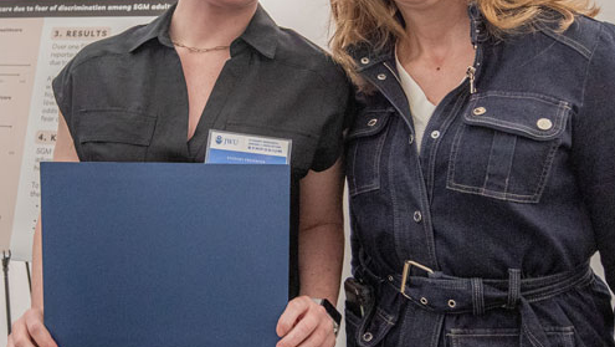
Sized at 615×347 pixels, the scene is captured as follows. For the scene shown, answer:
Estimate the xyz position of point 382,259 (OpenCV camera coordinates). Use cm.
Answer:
(12, 14, 112)

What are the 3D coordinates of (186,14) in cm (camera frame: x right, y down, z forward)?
(-23, -31, 121)

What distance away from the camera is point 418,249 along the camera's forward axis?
3.46 ft

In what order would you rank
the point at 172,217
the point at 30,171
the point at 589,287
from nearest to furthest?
the point at 172,217
the point at 589,287
the point at 30,171

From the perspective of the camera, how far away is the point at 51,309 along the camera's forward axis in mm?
893

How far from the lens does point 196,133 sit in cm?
111

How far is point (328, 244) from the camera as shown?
3.99ft

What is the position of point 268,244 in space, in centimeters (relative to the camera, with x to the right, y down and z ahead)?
(-6, 10, 90)

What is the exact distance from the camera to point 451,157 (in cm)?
103

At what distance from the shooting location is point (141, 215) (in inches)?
34.7

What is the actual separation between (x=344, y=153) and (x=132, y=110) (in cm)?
40

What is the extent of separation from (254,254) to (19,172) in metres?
1.10

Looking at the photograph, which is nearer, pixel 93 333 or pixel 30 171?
pixel 93 333

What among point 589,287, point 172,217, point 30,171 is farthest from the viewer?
point 30,171

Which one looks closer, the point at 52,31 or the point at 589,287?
the point at 589,287

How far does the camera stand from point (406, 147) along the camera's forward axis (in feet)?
3.53

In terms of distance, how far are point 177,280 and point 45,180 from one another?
0.24 metres

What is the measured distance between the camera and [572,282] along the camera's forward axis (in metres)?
1.05

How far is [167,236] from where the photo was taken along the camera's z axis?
890mm

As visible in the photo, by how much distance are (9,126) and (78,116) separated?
71cm

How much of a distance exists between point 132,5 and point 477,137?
1.12 m

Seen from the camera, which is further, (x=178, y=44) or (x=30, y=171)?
(x=30, y=171)
